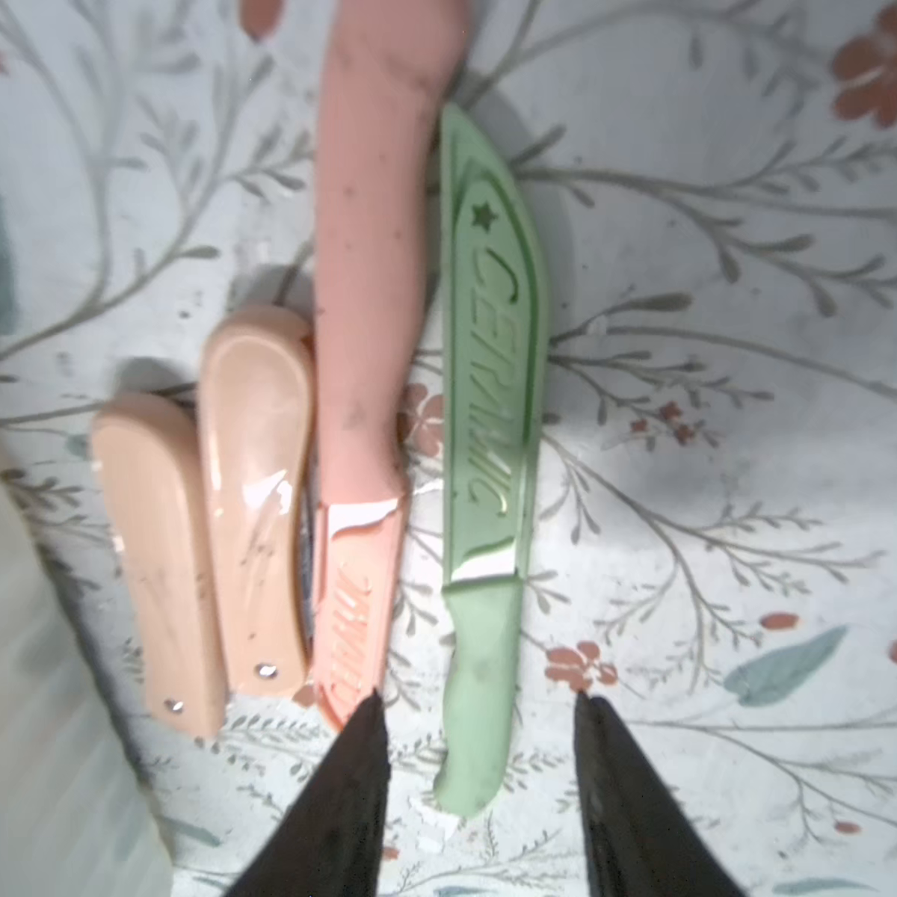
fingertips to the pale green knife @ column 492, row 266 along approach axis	2.7 cm
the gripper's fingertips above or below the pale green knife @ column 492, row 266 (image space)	below
